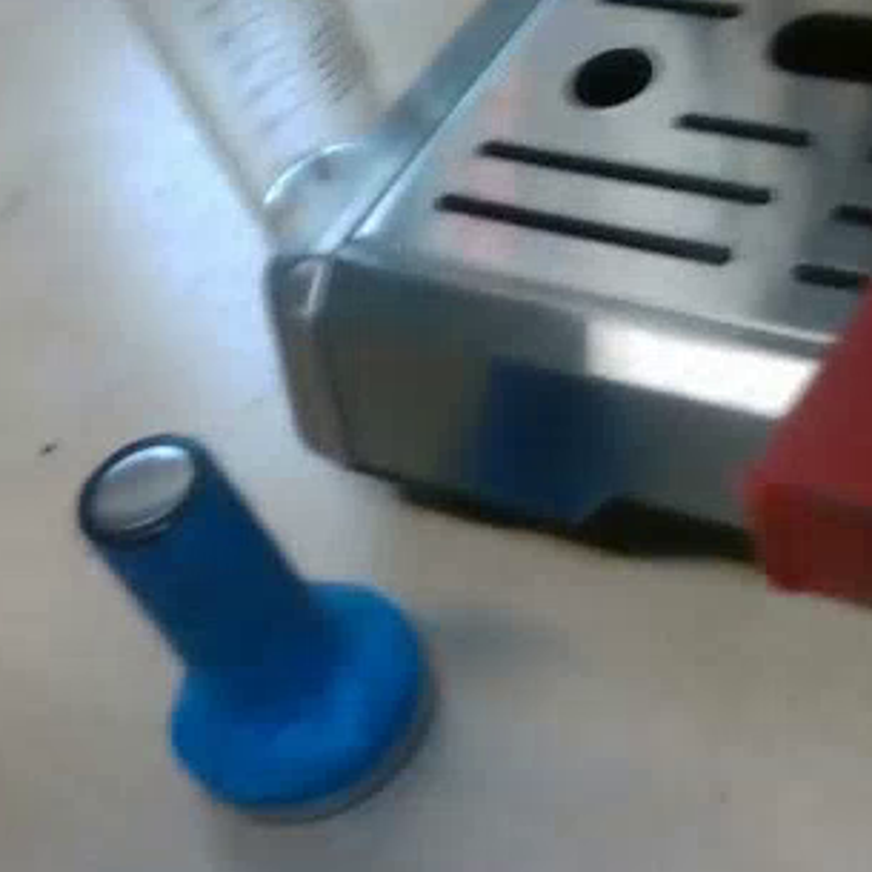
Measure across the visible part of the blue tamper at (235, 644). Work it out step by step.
Physical span ≈ 7.4 cm
Edges: (78, 516), (392, 773)
Span in pixels = √((392 − 78)² + (773 − 516)²) = 406 px
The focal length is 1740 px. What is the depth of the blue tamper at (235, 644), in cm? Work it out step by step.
Distance from the camera = focal length × physical span / span in pixels = 1740 × 7.4 / 406 = 31.7 cm
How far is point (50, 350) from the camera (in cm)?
43.9
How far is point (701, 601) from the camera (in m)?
0.342
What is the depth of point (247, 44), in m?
0.387
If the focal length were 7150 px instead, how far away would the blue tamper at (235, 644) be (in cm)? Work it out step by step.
Distance from the camera = focal length × physical span / span in pixels = 7150 × 7.4 / 406 = 130.3 cm
